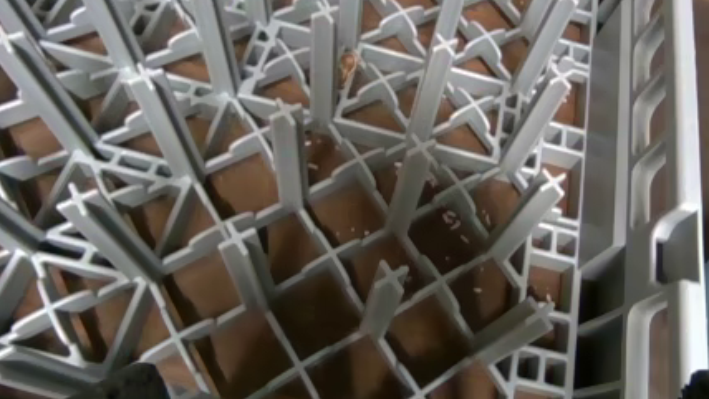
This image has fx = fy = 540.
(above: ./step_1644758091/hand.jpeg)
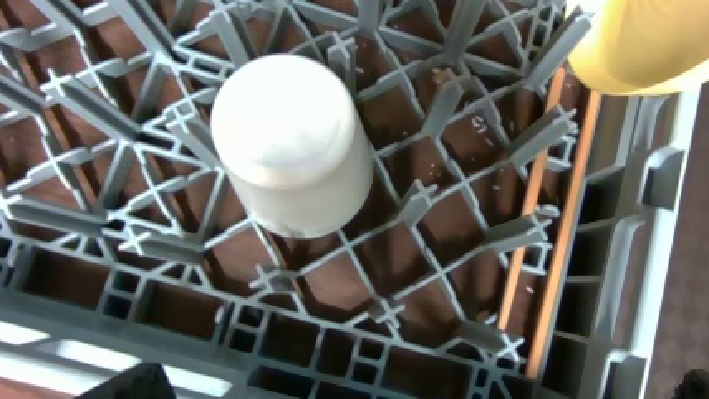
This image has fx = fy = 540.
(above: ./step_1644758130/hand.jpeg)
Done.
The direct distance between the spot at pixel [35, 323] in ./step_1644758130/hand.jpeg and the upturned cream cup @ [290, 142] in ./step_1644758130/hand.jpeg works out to 5.9 in.
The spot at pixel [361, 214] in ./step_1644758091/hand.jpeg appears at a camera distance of 11.2 in.
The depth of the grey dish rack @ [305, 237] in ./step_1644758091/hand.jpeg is 10.9 in.
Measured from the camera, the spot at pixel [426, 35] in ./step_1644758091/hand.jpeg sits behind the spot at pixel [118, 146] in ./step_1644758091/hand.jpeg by 1.8 in.
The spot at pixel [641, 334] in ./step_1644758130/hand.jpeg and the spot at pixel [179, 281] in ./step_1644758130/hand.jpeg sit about 9.1 in from each other.
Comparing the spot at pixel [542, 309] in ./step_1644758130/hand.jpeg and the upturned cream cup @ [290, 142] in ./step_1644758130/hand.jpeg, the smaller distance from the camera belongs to the upturned cream cup @ [290, 142] in ./step_1644758130/hand.jpeg.
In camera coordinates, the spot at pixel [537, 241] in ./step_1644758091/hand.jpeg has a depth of 11.2 in.
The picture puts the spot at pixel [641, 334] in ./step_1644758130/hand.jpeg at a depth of 8.5 in.
